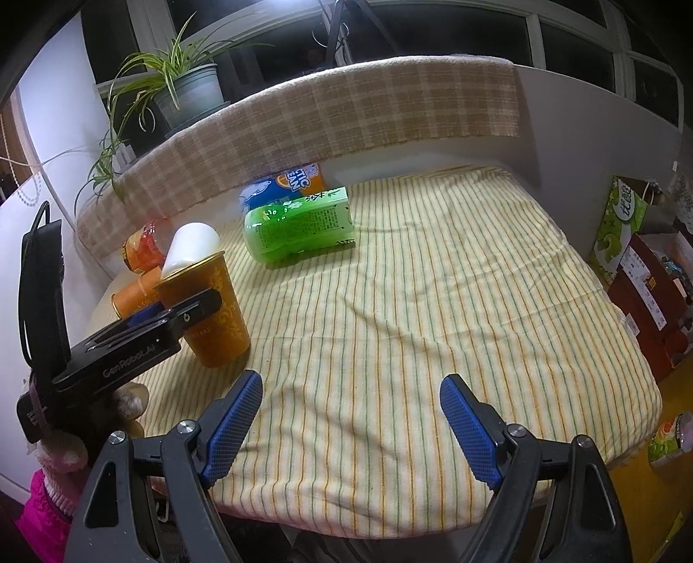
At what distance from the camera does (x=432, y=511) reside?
0.117 meters

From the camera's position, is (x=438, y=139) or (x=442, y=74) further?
(x=438, y=139)

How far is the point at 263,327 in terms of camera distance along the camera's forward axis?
241mm

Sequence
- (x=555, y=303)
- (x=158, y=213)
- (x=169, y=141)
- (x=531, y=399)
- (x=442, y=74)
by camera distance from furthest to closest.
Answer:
1. (x=158, y=213)
2. (x=169, y=141)
3. (x=442, y=74)
4. (x=555, y=303)
5. (x=531, y=399)

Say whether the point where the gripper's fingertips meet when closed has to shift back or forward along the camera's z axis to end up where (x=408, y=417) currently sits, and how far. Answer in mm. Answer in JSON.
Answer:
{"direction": "forward", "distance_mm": 33}

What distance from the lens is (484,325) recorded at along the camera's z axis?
0.629ft

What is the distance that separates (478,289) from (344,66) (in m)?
0.316

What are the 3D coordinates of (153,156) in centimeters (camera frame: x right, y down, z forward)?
(-32.0, -22.5, 30.0)

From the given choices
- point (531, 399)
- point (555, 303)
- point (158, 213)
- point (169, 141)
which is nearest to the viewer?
point (531, 399)

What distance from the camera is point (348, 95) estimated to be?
0.277m

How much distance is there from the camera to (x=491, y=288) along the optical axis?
0.690 ft

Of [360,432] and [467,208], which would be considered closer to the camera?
[360,432]

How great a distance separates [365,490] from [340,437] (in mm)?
41

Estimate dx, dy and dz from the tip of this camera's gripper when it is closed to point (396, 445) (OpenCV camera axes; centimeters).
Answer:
(2.8, 6.0, 2.0)

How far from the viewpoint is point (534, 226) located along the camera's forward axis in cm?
24.2

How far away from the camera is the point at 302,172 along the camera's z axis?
1.101 feet

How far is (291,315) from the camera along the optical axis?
0.797 feet

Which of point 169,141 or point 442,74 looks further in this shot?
point 169,141

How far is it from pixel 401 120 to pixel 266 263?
26.2 cm

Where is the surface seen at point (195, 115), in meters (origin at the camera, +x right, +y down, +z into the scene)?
(-0.276, -0.319, 0.333)

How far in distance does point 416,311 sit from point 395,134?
258 mm

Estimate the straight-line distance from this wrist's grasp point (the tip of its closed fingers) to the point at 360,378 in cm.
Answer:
6.4

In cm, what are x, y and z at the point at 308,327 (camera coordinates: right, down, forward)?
(-3.7, 2.8, 22.9)

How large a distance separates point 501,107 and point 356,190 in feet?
0.848

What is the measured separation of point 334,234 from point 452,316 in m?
0.146

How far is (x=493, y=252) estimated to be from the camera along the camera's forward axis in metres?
0.236

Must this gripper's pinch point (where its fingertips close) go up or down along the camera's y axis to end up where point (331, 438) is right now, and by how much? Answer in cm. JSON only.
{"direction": "down", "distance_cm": 6.1}
